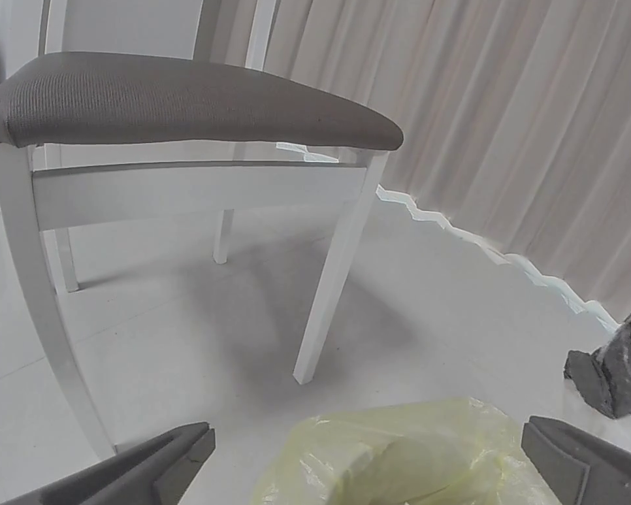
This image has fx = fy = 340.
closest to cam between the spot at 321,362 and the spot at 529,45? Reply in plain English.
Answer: Between the spot at 321,362 and the spot at 529,45, the one closer to the camera is the spot at 321,362.
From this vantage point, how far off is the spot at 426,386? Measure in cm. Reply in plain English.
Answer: The estimated depth of the spot at 426,386 from the camera is 62.1 cm.
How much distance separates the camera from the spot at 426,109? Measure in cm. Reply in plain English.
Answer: The spot at 426,109 appears at a camera distance of 129.2 cm.
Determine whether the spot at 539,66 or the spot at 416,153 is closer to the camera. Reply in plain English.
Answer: Measured from the camera, the closer of the spot at 539,66 and the spot at 416,153 is the spot at 539,66.
